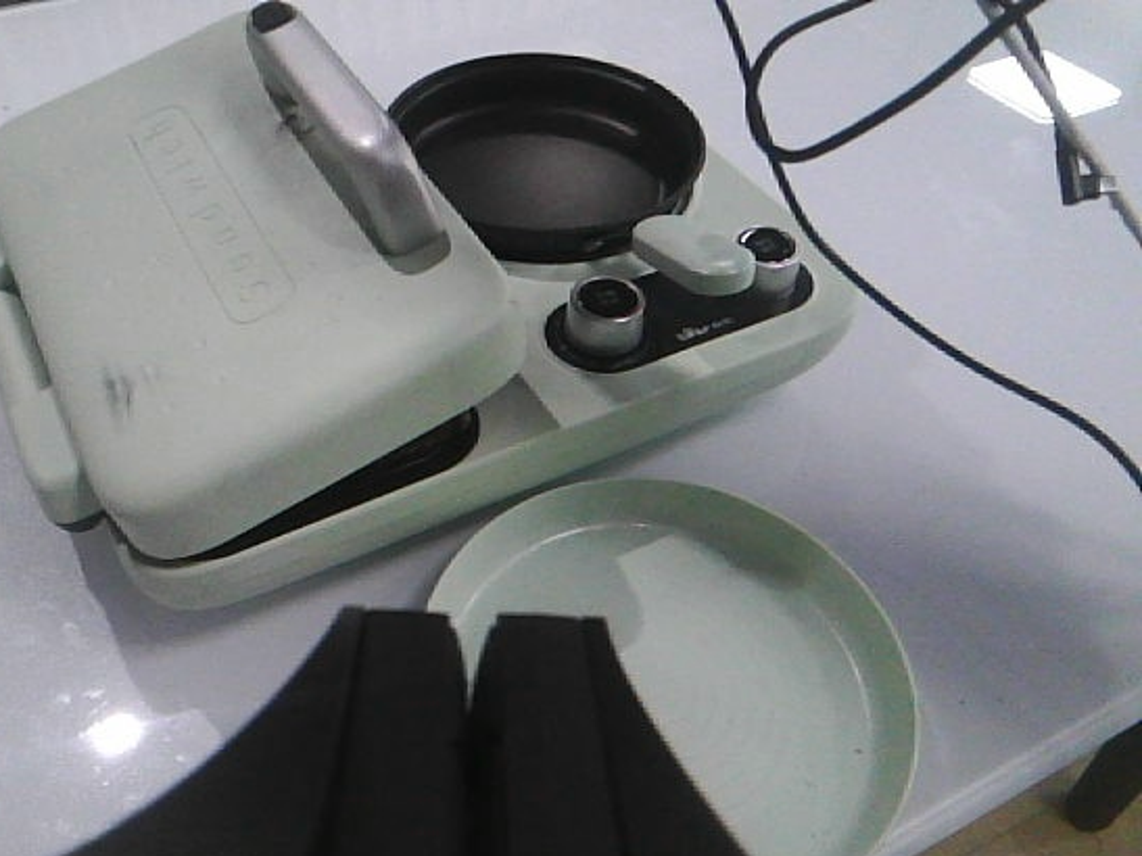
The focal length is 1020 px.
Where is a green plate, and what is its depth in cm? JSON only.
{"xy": [763, 658], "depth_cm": 40.3}
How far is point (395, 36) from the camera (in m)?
0.75
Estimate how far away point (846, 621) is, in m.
0.41
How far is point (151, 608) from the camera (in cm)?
42.5
